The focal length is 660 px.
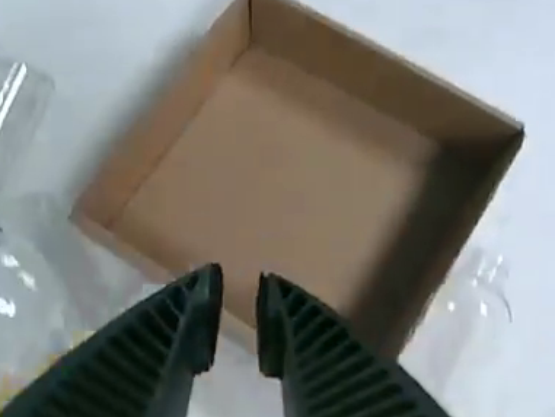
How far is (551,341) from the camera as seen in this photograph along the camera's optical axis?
0.335 m

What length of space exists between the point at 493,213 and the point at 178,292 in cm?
26.9

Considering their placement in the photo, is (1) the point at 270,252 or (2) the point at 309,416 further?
(1) the point at 270,252

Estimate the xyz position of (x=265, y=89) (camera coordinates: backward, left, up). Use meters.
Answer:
(-0.379, 0.007, 0.069)

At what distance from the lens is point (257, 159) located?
0.363 m

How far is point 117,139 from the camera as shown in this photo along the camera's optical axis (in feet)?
1.207

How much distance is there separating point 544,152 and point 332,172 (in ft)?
0.390

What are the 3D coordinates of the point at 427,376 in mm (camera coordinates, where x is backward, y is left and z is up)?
(-330, -74, -84)

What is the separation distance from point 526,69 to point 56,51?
277 millimetres

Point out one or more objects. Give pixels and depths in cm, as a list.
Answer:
- box (303, 153): 36.4 cm

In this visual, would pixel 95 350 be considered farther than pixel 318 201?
No

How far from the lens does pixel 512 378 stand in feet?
1.083

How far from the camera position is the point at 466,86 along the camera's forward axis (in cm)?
38.1

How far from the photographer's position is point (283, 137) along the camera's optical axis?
367 mm

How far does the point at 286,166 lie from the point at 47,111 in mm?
141

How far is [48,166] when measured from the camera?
1.189ft

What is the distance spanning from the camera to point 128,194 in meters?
0.356
